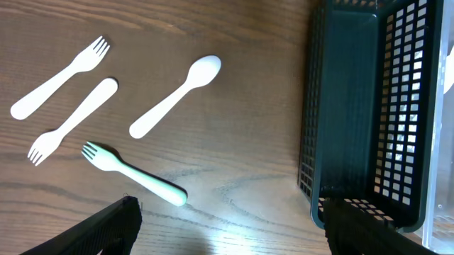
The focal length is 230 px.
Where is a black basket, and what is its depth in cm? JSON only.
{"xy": [374, 48], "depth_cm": 32.8}
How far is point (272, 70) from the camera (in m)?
0.326
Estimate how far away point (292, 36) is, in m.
0.326
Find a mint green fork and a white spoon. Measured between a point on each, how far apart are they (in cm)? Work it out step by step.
Mint green fork: pixel (100, 156), depth ≈ 30.9 cm
White spoon: pixel (206, 67), depth ≈ 31.5 cm
Gap in the image plane ≈ 18.7 cm
Depth gap = 31.5 − 30.9 = 0.6 cm
Straight-line distance = √(gap in the image plane² + depth gap²) = √(18.7² + 0.6²) = 18.7 cm
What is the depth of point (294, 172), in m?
0.332
